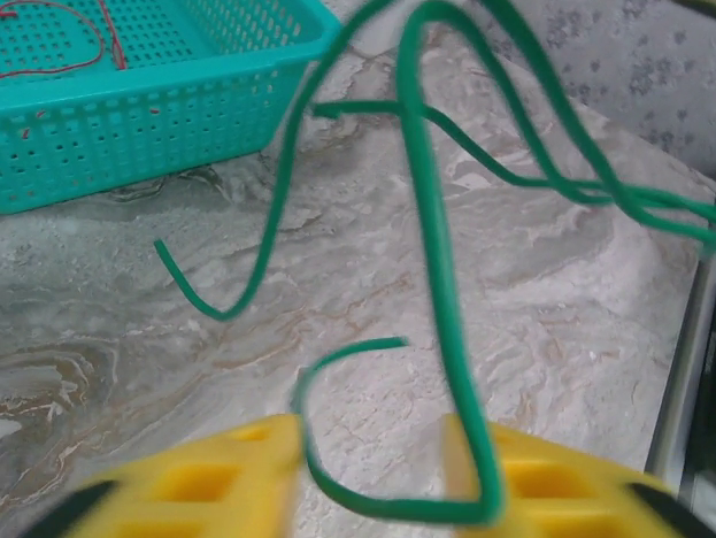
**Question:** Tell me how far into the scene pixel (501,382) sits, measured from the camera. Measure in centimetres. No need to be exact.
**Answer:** 29 cm

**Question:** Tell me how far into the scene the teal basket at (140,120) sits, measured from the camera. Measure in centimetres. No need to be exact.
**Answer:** 25 cm

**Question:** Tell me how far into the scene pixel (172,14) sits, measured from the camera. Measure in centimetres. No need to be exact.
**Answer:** 43 cm

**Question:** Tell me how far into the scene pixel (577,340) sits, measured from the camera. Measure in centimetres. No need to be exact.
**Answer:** 32 cm

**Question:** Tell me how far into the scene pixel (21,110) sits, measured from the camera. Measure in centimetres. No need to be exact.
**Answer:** 20 cm

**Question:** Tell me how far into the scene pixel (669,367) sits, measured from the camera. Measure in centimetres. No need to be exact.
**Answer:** 32 cm

